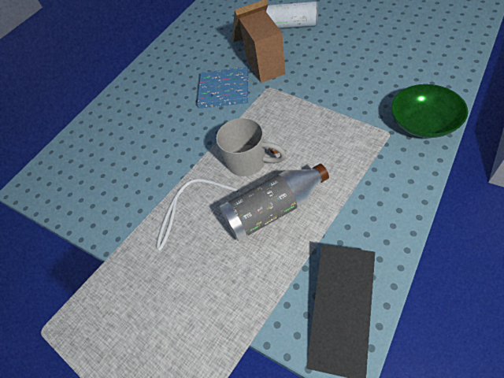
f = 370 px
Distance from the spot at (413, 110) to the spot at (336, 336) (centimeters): 44.9 cm
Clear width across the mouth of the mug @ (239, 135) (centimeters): 7.9 cm
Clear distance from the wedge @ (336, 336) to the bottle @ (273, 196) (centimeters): 7.8 cm
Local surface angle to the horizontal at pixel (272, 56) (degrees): 90°
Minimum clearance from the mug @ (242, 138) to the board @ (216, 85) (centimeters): 11.9 cm
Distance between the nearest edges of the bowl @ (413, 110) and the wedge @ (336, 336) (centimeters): 24.0 cm
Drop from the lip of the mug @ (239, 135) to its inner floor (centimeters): 6.7 cm
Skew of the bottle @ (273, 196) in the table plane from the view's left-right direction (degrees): 29°
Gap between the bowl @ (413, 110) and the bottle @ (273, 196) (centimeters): 16.6 cm
